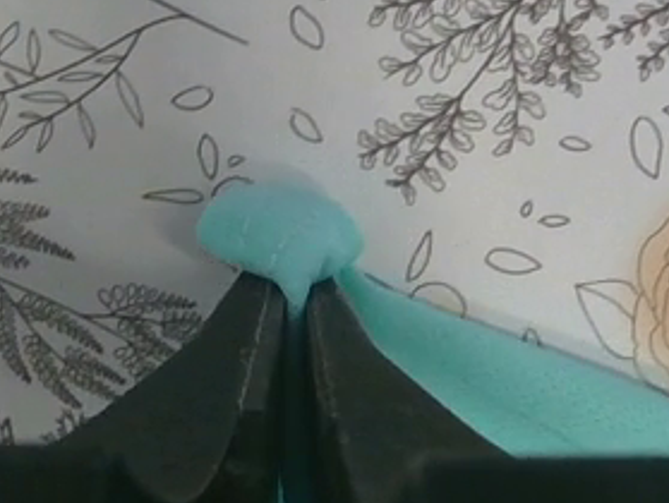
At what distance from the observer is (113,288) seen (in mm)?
154

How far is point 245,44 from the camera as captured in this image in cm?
14.2

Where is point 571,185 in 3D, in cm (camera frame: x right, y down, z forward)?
(3.8, -1.1, 15.0)

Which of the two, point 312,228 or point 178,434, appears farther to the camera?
point 312,228

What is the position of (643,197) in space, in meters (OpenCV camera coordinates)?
(0.049, -0.009, 0.151)

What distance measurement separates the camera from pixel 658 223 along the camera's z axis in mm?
152

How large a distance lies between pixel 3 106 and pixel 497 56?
77mm

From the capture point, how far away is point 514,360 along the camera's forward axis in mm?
158

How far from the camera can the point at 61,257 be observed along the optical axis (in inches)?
5.97

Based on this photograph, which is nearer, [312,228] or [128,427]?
[128,427]

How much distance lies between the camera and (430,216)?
0.496ft

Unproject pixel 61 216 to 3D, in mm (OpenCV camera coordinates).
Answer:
(-44, -6, 150)

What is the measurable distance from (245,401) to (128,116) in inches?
2.59

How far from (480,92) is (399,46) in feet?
0.048

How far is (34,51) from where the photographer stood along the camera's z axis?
0.142 m

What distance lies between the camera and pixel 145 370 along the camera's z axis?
158 millimetres

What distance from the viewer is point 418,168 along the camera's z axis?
14.9cm

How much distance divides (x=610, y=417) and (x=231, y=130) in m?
0.079

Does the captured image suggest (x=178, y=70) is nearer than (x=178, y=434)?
No

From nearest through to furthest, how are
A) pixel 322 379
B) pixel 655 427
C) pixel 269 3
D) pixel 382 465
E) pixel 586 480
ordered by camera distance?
1. pixel 586 480
2. pixel 382 465
3. pixel 322 379
4. pixel 269 3
5. pixel 655 427

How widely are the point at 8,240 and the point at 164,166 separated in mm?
29

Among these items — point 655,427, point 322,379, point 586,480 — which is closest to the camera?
point 586,480
